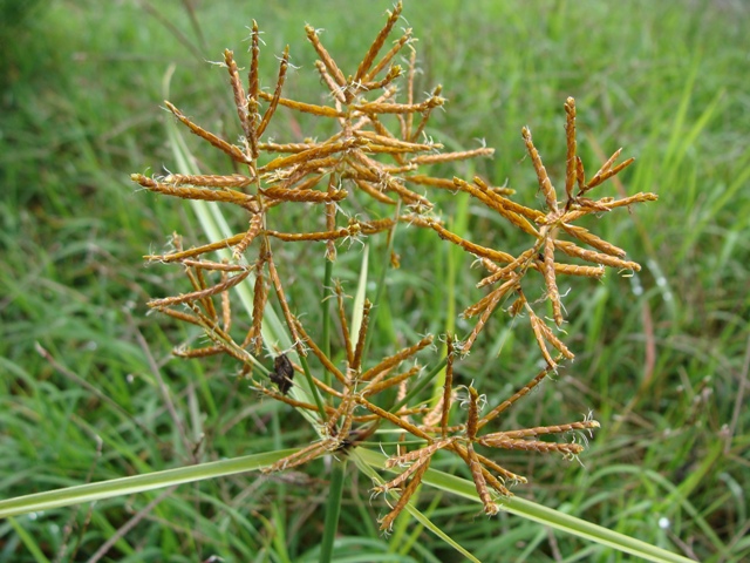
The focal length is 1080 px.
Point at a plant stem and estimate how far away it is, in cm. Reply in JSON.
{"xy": [326, 316], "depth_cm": 18.2}
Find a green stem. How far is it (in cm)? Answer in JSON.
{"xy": [381, 282], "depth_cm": 19.3}
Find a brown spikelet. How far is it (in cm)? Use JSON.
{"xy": [198, 293], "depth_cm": 15.9}
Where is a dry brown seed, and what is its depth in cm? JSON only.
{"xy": [195, 191], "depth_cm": 15.7}
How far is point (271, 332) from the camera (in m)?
0.20
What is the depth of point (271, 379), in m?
0.18
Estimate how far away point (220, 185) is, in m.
0.16
